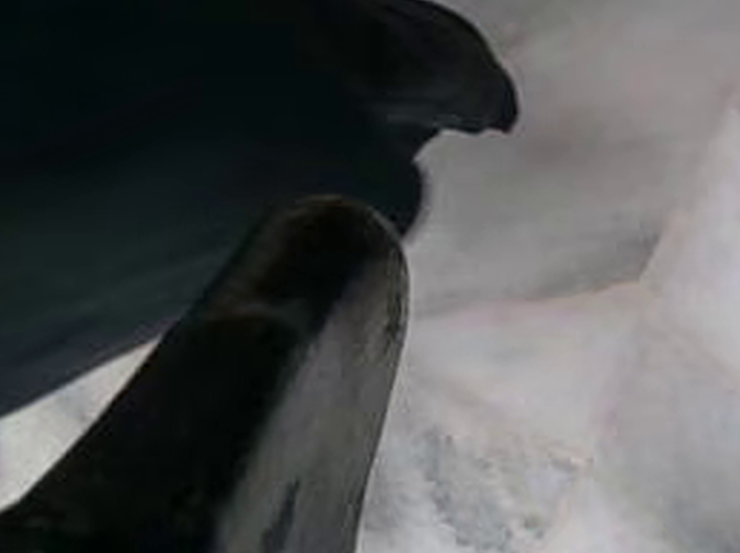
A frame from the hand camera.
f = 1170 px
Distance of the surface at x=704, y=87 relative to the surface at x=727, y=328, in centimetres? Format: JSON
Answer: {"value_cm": 13.5}
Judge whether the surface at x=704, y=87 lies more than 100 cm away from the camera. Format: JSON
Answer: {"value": false}
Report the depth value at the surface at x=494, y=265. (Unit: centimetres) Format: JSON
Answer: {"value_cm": 66.8}
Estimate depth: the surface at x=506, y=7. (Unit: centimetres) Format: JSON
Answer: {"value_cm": 66.8}
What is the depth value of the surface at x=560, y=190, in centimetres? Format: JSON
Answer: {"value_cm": 65.3}
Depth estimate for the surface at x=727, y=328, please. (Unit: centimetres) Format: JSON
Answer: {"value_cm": 61.6}
